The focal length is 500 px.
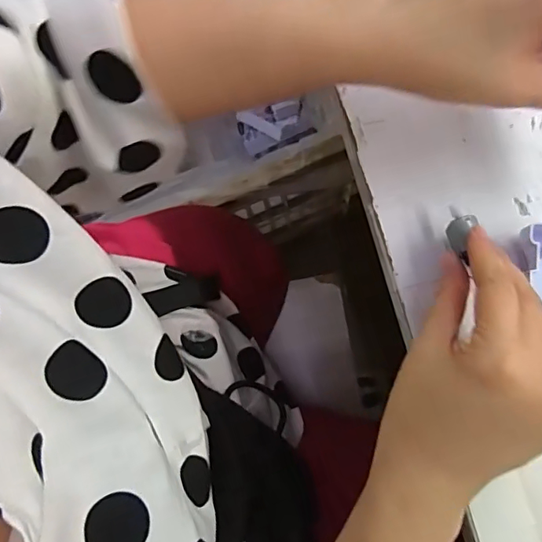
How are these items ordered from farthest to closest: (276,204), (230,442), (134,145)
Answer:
1. (276,204)
2. (230,442)
3. (134,145)

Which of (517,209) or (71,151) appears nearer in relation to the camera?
(517,209)

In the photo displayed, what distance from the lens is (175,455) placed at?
0.326 meters

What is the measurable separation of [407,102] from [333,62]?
0.082 meters

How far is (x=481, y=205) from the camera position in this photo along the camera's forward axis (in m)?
0.298

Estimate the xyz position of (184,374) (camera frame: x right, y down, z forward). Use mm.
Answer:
(-56, 70, 341)

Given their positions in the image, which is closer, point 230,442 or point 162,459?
point 162,459

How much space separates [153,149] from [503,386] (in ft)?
0.845

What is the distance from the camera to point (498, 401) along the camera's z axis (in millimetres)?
205

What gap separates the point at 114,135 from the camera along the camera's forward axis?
31.8cm

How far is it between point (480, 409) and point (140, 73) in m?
0.248

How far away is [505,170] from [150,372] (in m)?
0.255

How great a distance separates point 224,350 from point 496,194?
25.5 cm

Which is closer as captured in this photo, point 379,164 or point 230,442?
point 379,164

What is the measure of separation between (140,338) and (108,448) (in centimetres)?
6.7

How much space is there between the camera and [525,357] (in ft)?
0.668

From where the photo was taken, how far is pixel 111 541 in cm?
25.1

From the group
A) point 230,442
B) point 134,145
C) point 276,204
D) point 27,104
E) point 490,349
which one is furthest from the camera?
point 276,204

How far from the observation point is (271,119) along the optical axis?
0.942 metres

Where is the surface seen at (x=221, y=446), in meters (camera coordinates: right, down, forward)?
(-0.037, 0.139, 0.399)

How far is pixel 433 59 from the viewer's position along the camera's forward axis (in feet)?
0.747

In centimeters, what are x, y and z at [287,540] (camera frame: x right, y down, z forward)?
(1.3, 18.9, 34.7)

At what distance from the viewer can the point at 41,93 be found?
295mm
